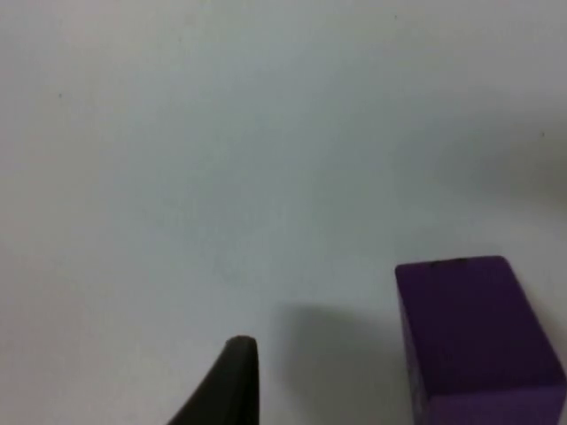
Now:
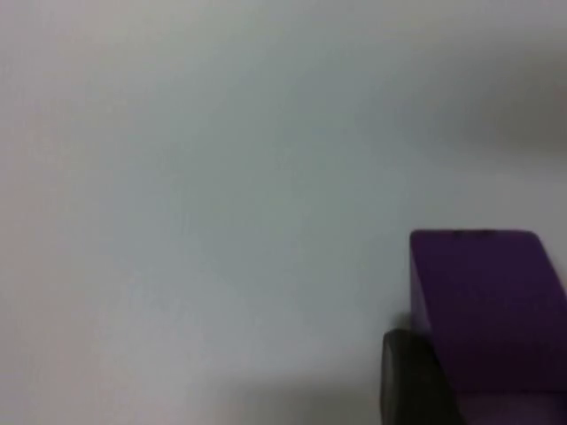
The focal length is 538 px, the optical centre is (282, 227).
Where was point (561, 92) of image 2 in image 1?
[560, 158]
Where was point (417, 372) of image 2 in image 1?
on the gripper
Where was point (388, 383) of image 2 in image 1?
on the gripper
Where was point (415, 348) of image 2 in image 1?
on the gripper
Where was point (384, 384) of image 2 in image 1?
on the gripper
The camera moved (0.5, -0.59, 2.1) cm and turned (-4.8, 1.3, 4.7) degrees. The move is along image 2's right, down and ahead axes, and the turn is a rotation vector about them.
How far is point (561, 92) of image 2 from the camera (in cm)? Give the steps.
Same point in image 1: (560, 158)
Lens distortion: small
Corrected for the turn = (560, 158) rotated by (4.8, -1.3, -4.7) degrees = (541, 90)
Parallax in x = 541 − 561 = -20 px
Pixels from centre = 541 − 282 = 259 px
Depth = (focal length × move right − pixels from centre × move ahead) ÷ parallax = (538 × 0.5 − 259 × 2.1) ÷ (-20) = (269 − 543.9) ÷ (-20) = -274.9 ÷ (-20) = 13.7 cm
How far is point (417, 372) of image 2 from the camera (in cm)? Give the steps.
Same point in image 1: it moves with the camera, so can't triangulate
Estimated depth ≈ 9.5 cm
